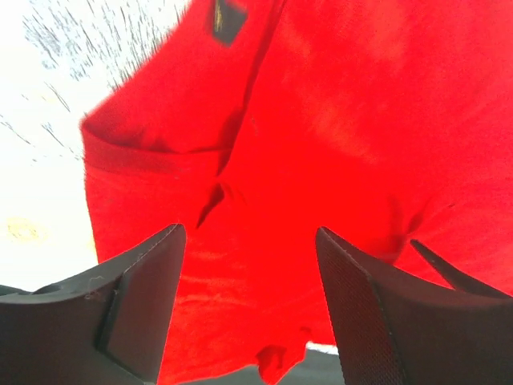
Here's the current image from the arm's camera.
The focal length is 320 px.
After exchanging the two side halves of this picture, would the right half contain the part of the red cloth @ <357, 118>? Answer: no
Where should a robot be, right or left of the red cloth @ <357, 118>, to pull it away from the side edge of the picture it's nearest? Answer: left
